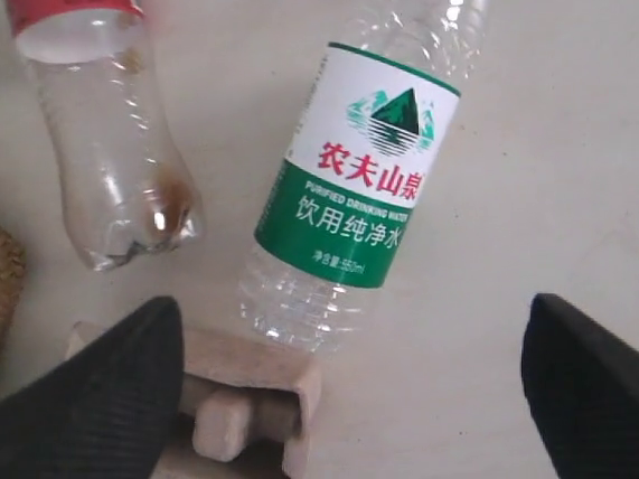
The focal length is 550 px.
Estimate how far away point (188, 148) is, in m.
0.30
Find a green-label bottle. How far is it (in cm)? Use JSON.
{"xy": [365, 167], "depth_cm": 21.6}
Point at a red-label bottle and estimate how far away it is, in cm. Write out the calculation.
Position in the image: (105, 122)
Endpoints: (42, 110), (155, 77)
Size in pixels = sqrt((155 - 42)**2 + (110 - 77)**2) = 118 px
True size ~ 6.2 cm
Distance = focal length * true size / size in pixels = 550 * 6.2 / 118 = 28.9 cm
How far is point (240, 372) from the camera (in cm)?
25.3
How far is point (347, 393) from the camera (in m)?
0.28
